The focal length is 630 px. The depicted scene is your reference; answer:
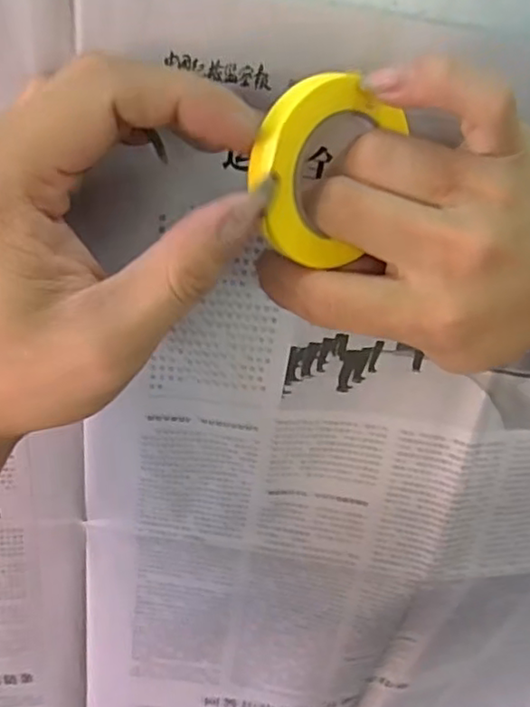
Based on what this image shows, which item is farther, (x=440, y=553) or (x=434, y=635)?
(x=434, y=635)

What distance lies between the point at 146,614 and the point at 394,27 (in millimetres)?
340

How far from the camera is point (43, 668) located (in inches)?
16.02

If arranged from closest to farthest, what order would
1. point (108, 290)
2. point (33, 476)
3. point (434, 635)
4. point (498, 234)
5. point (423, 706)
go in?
point (108, 290) < point (498, 234) < point (33, 476) < point (434, 635) < point (423, 706)

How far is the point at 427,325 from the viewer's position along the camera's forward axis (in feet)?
0.706

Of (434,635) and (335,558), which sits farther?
(434,635)

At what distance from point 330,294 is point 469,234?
0.050 m

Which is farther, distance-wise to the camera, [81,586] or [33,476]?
[81,586]

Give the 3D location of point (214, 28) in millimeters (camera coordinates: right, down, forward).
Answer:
(-17, -112, 213)

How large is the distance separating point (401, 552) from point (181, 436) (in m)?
0.136

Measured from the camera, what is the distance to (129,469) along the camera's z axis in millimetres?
327

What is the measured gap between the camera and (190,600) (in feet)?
1.238

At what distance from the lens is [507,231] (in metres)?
0.208

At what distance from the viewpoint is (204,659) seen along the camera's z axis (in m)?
0.404

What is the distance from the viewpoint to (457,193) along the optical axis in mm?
204

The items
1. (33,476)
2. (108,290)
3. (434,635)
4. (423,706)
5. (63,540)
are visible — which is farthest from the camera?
(423,706)

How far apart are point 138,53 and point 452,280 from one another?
13.3cm

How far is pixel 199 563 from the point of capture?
14.29 inches

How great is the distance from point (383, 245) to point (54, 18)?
13.2 cm

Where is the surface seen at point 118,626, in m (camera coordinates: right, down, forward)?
(-0.089, 0.166, 0.397)

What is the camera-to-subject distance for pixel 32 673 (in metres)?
0.405

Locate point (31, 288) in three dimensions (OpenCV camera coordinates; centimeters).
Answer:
(-6.4, -1.8, 17.4)

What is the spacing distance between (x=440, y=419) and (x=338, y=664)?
0.604 feet
